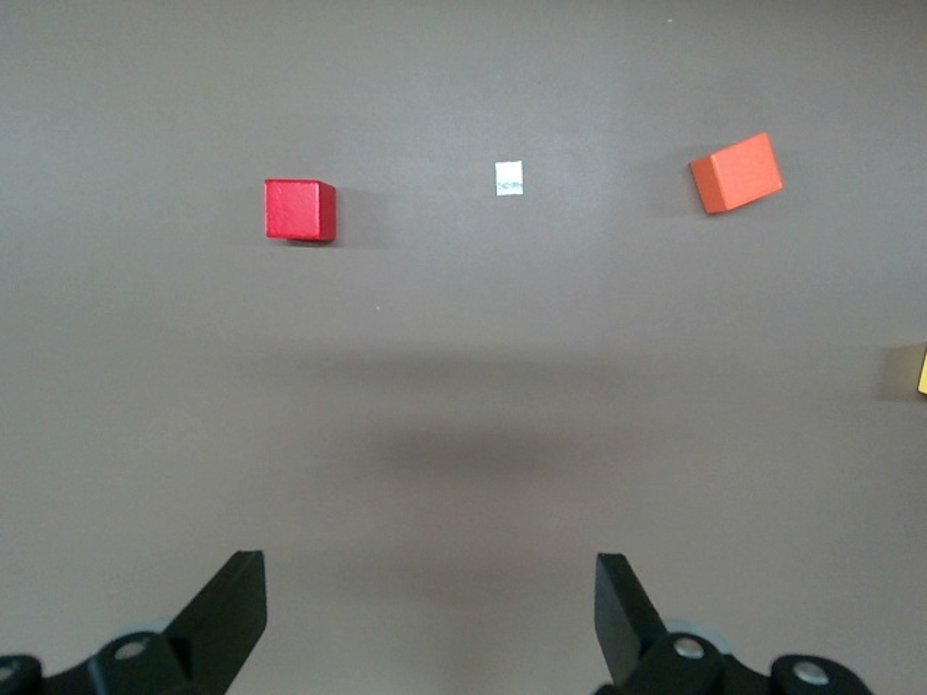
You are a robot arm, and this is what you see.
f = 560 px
If the wrist rolled 180 degrees so the camera is upside down, would the red block near <297, 203> show up to the right or left of the orange cube near <735, 174>?
Answer:
Right
Which direction would be a mistaken instruction for sliding from the red block near <297, 203> over to the orange cube near <735, 174> in this image, right or left?
Answer:
Left
